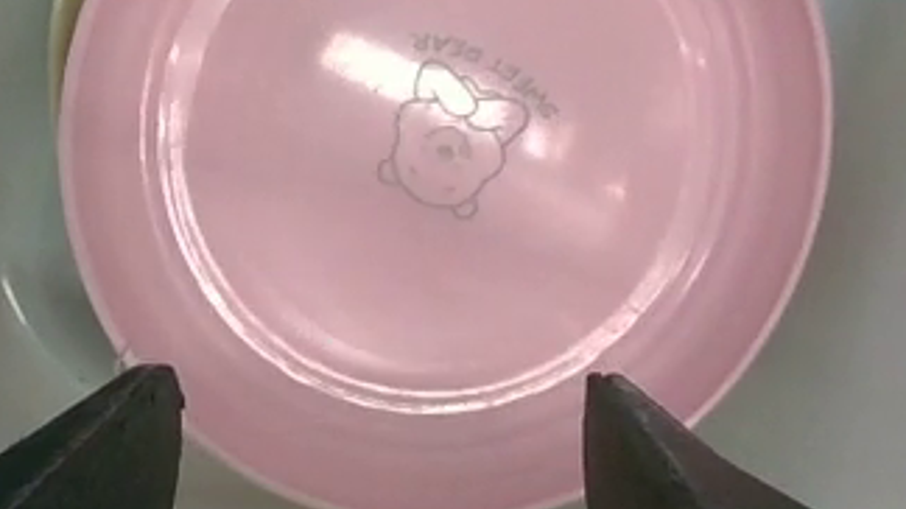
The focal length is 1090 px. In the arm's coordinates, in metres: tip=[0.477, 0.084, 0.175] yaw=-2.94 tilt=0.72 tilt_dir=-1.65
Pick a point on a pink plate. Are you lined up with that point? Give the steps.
Pink plate: at (451, 107)
Where the gripper would land if lowered straight down: (270, 222)
Error right in the image ~ 0.049 m
Error up in the image ~ 0.030 m
Image right, in the arm's axes = (cos(yaw), sin(yaw)) = (cos(-2.94), sin(-2.94)) = (-0.980, -0.200)
Image up, in the arm's axes = (-sin(yaw), cos(yaw)) = (0.200, -0.980)
Move = error right * image right + error up * image up = 0.049 * (-0.980, -0.200) + 0.030 * (0.200, -0.980) = (-0.042, -0.039) m
Goal = tip + move = (0.477, 0.084) + (-0.042, -0.039) = (0.435, 0.045) m
Distance to move = sqrt((-0.042)**2 + (-0.039)**2) = 0.057 m
Lined up (within 0.02 m)? 0.057 >= 0.02, so no
